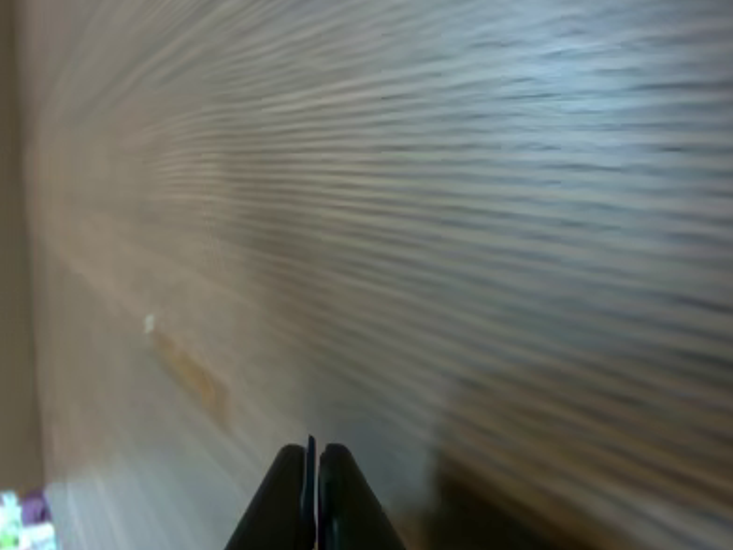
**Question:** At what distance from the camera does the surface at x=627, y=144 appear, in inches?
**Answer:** 2.5 inches

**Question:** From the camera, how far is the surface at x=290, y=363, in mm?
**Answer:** 134 millimeters

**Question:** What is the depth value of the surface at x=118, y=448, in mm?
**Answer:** 327 millimeters

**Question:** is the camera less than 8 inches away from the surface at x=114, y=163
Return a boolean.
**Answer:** false

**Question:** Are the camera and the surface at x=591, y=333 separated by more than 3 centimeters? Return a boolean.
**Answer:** true

